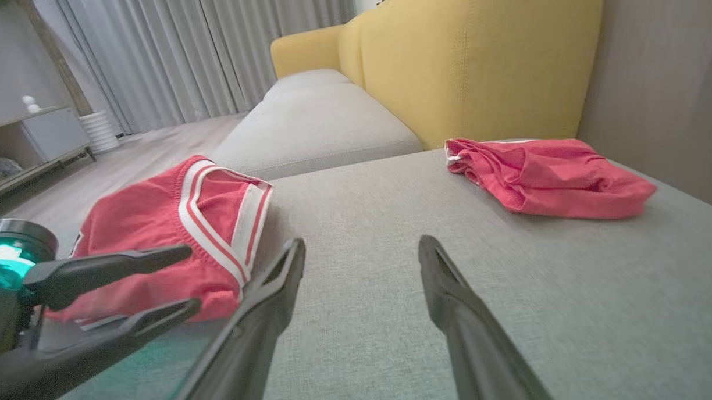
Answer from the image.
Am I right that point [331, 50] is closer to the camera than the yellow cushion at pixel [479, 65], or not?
No.
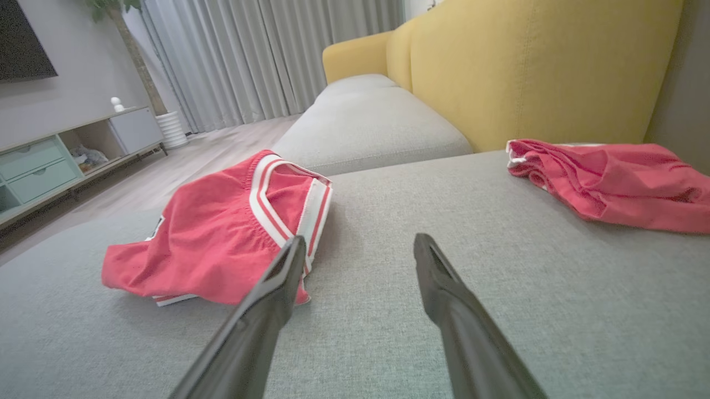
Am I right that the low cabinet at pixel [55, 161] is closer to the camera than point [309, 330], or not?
No.
